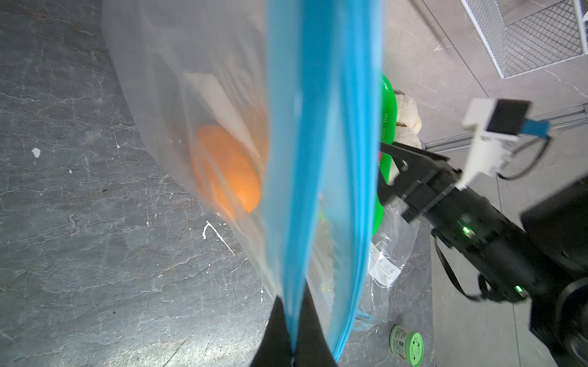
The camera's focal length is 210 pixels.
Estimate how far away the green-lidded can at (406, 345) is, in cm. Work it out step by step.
True size ≈ 8.6 cm
Edges: (389, 339), (423, 352)
Apparent size = sqrt((423 - 389)^2 + (352 - 339)^2) = 36 px
Distance from the camera = focal length * true size / apparent size = 210 * 8.6 / 36 = 50.2 cm
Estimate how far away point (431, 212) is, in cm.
23.2
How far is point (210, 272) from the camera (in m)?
0.315
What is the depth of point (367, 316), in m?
0.489
